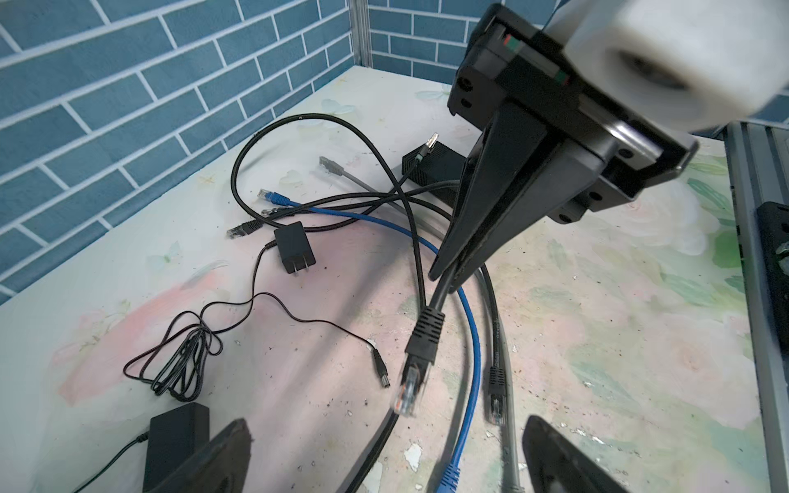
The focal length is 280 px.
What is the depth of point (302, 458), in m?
0.224
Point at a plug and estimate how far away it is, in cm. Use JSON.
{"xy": [294, 247], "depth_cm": 31.8}
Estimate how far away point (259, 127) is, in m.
0.555
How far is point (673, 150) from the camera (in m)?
0.113
